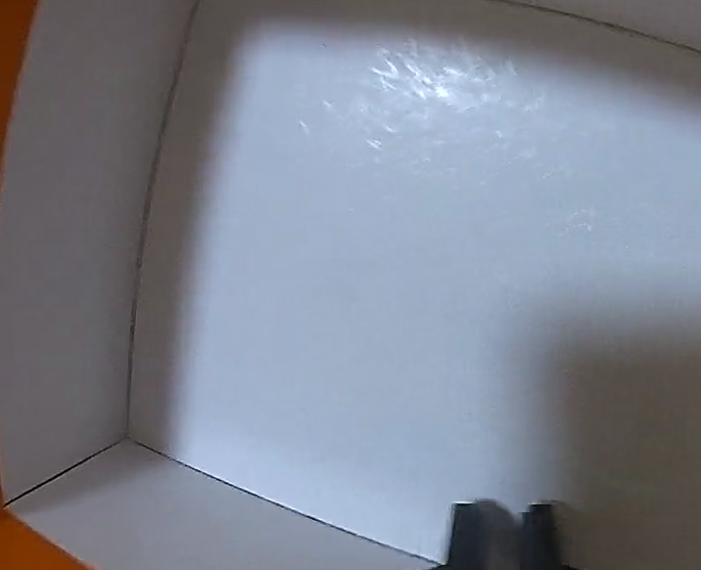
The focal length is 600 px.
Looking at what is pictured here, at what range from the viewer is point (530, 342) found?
4.82 inches

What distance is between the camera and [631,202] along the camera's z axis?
0.111m

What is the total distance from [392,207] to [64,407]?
99mm

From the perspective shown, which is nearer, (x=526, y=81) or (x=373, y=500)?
(x=526, y=81)

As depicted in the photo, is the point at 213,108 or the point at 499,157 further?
the point at 213,108

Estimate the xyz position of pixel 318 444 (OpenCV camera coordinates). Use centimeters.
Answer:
(-0.8, 3.8, 14.3)

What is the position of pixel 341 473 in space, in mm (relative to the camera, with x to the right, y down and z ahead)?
(-3, 45, 142)

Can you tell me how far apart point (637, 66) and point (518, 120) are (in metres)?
0.027

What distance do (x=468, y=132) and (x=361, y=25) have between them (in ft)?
0.119

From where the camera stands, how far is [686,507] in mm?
110

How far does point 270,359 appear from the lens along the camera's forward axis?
0.146m

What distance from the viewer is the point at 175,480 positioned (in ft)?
0.510

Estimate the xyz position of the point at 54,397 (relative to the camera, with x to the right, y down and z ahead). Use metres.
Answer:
(-0.079, 0.025, 0.143)

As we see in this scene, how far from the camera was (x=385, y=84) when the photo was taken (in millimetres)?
129

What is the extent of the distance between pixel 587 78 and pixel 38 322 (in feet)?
0.444

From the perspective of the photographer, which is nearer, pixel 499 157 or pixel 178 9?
pixel 499 157

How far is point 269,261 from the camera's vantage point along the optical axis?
0.144 m

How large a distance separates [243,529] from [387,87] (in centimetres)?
10.9

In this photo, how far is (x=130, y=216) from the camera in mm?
154

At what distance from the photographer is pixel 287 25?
13.7 cm
